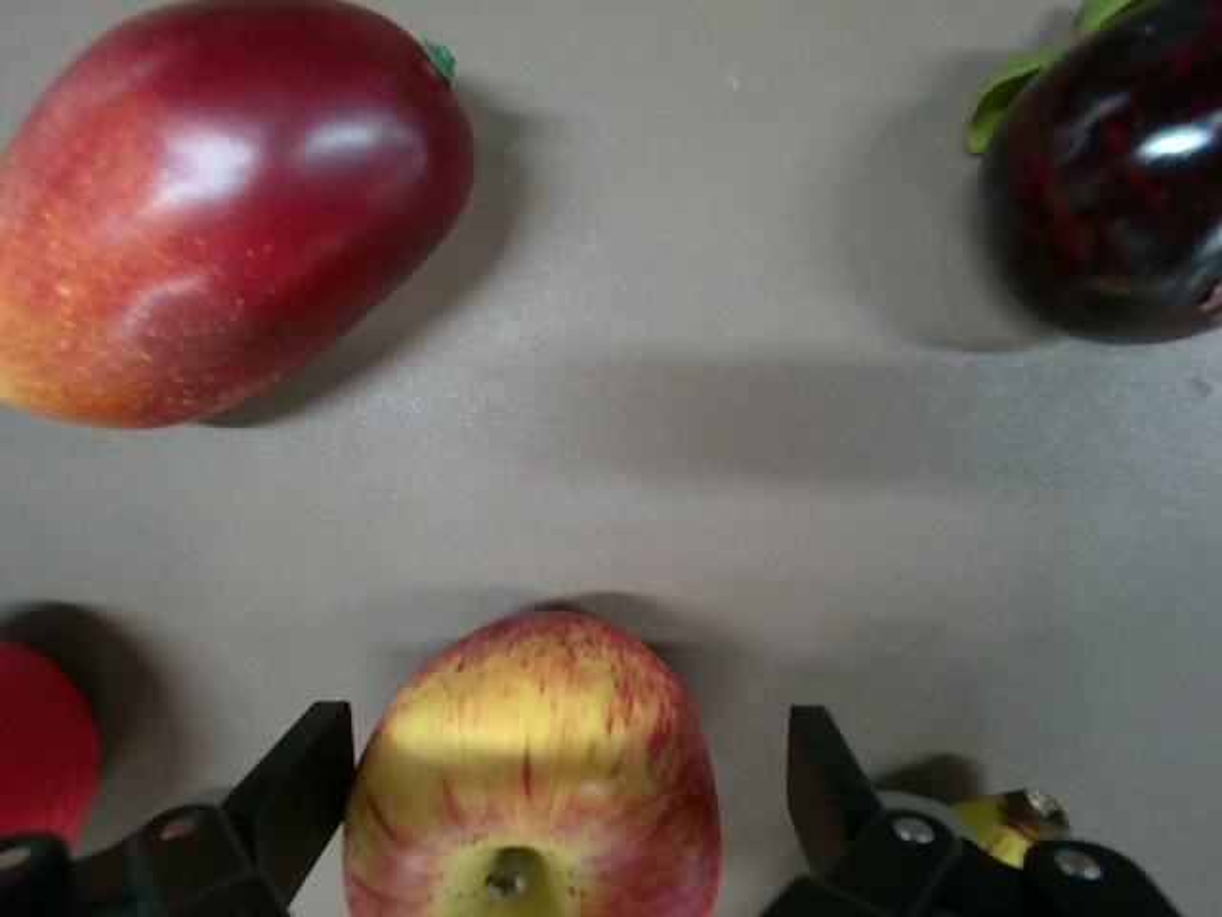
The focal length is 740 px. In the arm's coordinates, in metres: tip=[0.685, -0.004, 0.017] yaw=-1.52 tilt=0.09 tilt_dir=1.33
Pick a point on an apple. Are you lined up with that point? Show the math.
Apple: at (537, 772)
Spot straight below the gripper: (570, 746)
Offset right in the picture ~ 0.001 m
Offset up in the picture ~ 0.014 m, after correcting for the viewing angle (in raw pixels, the point is below the landing spot)
Picture right, in the arm's axes = (cos(yaw), sin(yaw)) = (cos(-1.52), sin(-1.52)) = (0.051, -0.999)
Picture up, in the arm's axes = (-sin(yaw), cos(yaw)) = (0.999, 0.051)
Move = offset right * picture right + offset up * picture up = 0.001 * (0.051, -0.999) + 0.014 * (0.999, 0.051) = (0.014, 0.000) m
Goal = tip + move = (0.685, -0.004) + (0.014, 0.000) = (0.699, -0.004) m
Length of the move = sqrt(0.014**2 + 0.000**2) = 0.014 m
Lined up (within 0.02 m)? 0.014 < 0.02, so yes
